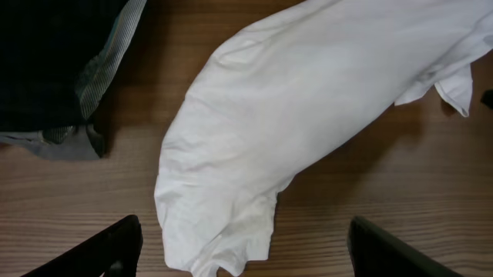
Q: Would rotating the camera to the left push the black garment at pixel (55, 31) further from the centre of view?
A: no
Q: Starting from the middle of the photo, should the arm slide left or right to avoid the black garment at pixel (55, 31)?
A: right
